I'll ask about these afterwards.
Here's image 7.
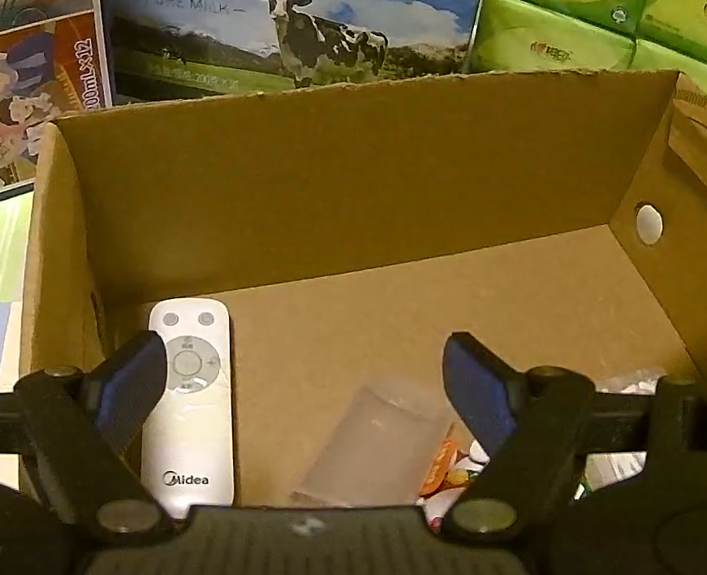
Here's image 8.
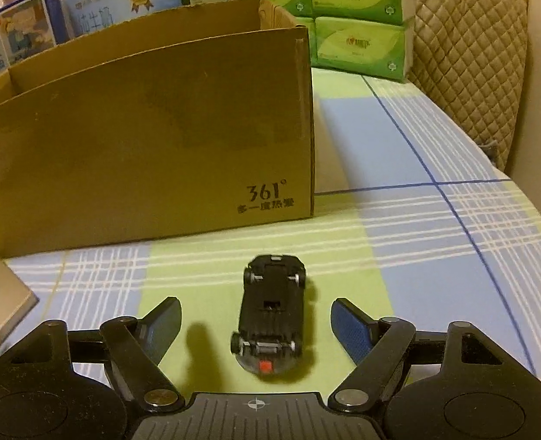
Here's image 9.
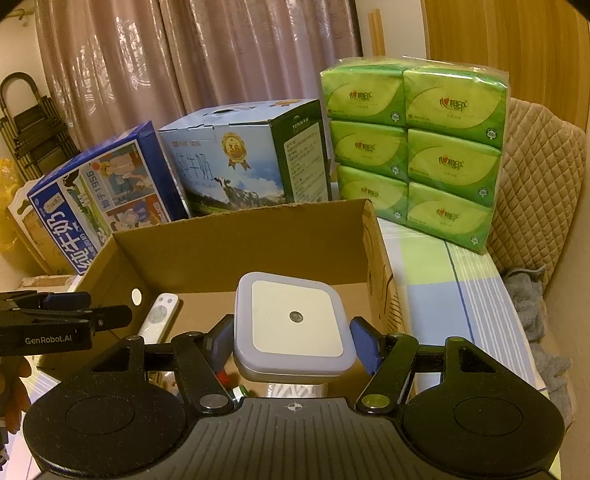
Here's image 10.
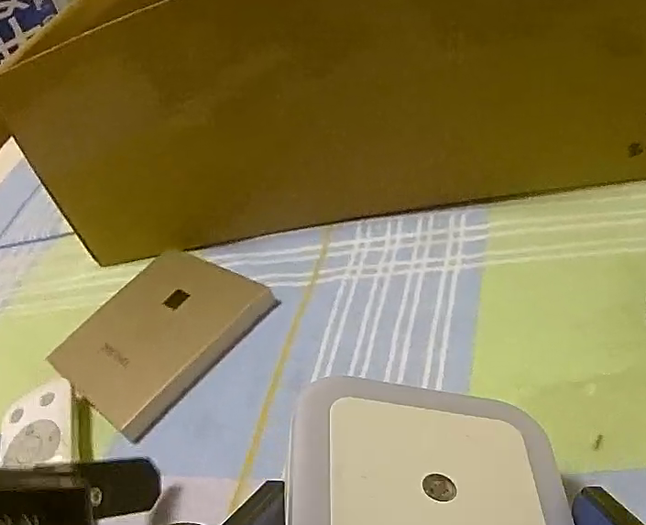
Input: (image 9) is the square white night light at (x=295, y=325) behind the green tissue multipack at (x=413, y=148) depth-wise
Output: No
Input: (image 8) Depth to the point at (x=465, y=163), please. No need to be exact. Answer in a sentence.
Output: The distance between the camera and the point at (x=465, y=163) comes out to 26 centimetres.
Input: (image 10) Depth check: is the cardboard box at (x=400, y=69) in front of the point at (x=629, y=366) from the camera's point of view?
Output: No
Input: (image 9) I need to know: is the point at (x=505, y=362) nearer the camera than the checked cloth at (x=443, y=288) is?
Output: Yes
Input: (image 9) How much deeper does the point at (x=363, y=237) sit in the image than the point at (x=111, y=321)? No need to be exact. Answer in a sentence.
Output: The point at (x=363, y=237) is more remote from the camera than the point at (x=111, y=321) by 10 centimetres.
